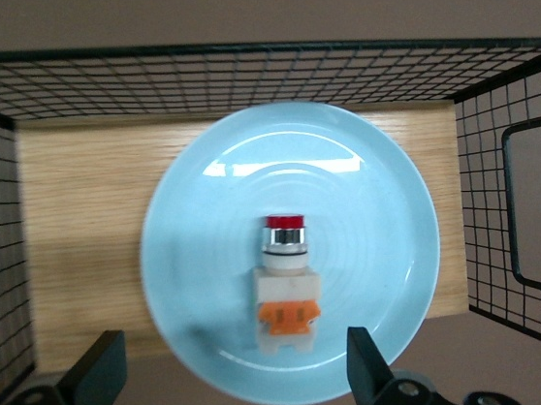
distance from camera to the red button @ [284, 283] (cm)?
22.8 centimeters
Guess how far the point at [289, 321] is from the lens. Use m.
0.228 meters
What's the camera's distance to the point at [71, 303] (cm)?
24.9 centimeters
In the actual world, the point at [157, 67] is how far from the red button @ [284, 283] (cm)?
14.5 centimeters
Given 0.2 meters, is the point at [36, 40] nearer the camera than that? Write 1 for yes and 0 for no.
0
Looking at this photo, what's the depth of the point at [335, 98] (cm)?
25.0 centimeters
